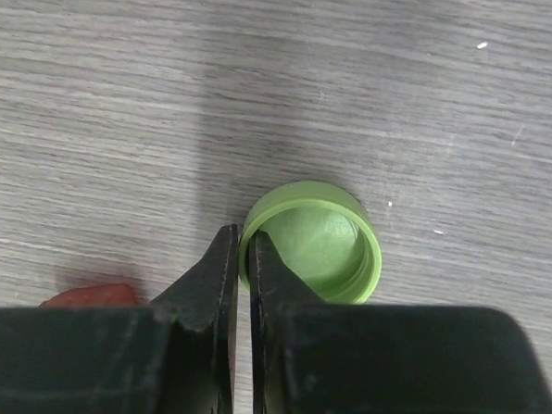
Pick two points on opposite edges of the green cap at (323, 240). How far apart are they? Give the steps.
True span ≈ 4.6 cm
Endpoints: (244, 225), (380, 252)
Apparent span = √((380 - 244)² + (252 - 225)²) = 139 px
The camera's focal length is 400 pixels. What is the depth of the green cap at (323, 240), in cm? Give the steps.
Depth = focal length · true span / apparent span = 400 · 4.6 / 139 = 13.2 cm
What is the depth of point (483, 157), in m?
0.134
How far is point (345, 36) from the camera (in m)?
0.125
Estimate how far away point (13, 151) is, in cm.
15.3
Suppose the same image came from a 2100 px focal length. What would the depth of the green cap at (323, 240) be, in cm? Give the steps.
Depth = focal length · true span / apparent span = 2100 · 4.6 / 139 = 69.5 cm
